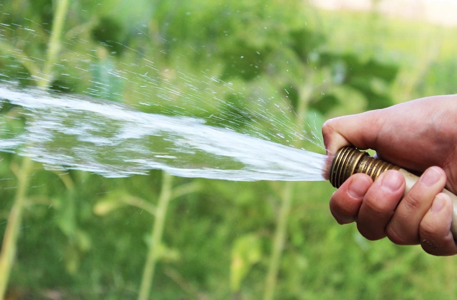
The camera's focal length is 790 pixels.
Q1. Which has the larger depth value, point 51,124 or the threaded metal nozzle at 355,165?
A1. Point 51,124.

Q2. I'd like the distance from the camera to point 407,108. Don't use digits.
A2. Fifty-six centimetres.

Q3. Is it point 318,47 or point 363,191 that's farther from the camera?
A3. Point 318,47.

Q4. dist point 407,108 to the threaded metal nozzle at 355,165? Don't use digits.
A4. Eight centimetres.

Q5. Point 363,191 is how far from point 318,47? Don't use digits.
A5. Twenty-seven centimetres.

